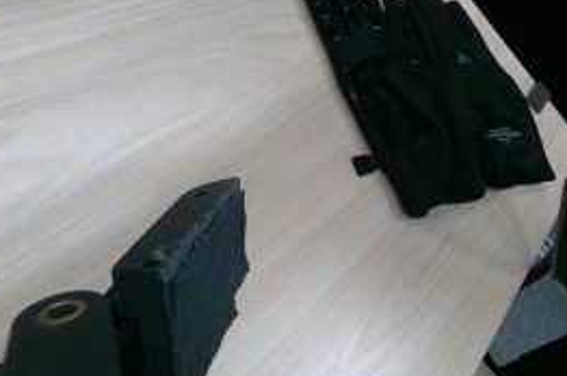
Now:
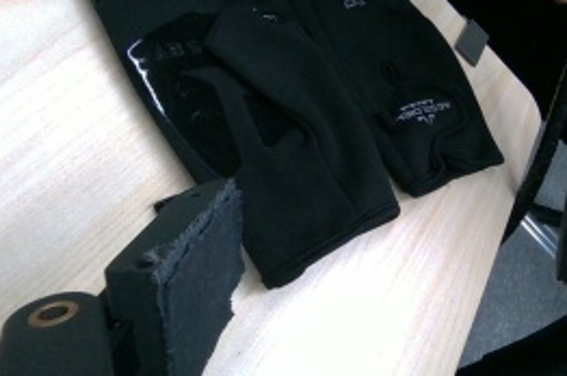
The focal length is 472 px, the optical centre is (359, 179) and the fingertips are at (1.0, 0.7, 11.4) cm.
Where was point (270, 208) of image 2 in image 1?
[414, 172]
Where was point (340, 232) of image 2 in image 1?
[451, 193]
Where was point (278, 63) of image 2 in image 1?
[419, 91]
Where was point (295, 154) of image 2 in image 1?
[426, 146]
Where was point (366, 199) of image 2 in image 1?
[467, 180]
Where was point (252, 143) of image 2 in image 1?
[403, 135]
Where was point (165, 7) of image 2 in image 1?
[362, 50]
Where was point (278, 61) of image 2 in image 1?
[419, 89]
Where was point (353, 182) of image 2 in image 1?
[460, 168]
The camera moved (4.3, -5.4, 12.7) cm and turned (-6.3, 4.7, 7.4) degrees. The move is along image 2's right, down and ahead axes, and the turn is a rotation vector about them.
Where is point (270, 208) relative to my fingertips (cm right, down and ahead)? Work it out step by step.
Same point in image 1: (414, 172)
Lens distortion: small
Without the rotation = (414, 172) rotated by (6.3, -4.7, -7.4) degrees = (371, 116)
Parallax in x = 371 − 270 = 101 px
Pixels from centre = 371 − 359 = 12 px
Depth = (focal length × move right − pixels from centre × move ahead) / parallax = (472 × 4.3 − 12 × 12.7) / 101 = (2029.6 − 152.4) / 101 = 1877.2 / 101 = 18.6 cm
Right of the camera = (x − centre x) × depth / focal length = (270 − 359) × 18.6 / 472 = -3.5 cm
Down from the camera = (y − centre y) × depth / focal length = (208 − 179) × 18.6 / 472 = 1.1 cm
From the fingertips = (right, down, depth) − fingertips = (-3.5, 1.1, 18.6) − (1.0, 0.7, 11.4) = (-4.5, 0.4, 7.2) cm
If I closed now, would that point be between the fingertips? no
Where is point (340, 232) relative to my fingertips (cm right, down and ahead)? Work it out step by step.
Same point in image 1: (451, 193)
Lens distortion: small
Without the rotation = (451, 193) rotated by (6.3, -4.7, -7.4) degrees = (409, 132)
Parallax in y = 132 − 232 = -100 px
Pixels from centre = 132 − 179 = -47 px
Depth = (focal length × move down − pixels from centre × move ahead) / parallax = (472 × (-5.4) − (-47) × 12.7) / (-100) = (-2548.8 − (-596.9)) / (-100) = -1951.9 / (-100) = 19.5 cm
Right of the camera = (x − centre x) × depth / focal length = (340 − 359) × 19.5 / 472 = -0.8 cm
Down from the camera = (y − centre y) × depth / focal length = (232 − 179) × 19.5 / 472 = 2.2 cm
From the fingertips = (right, down, depth) − fingertips = (-0.8, 2.2, 19.5) − (1.0, 0.7, 11.4) = (-1.8, 1.5, 8.1) cm
If I closed now, would that point be between the fingertips? no
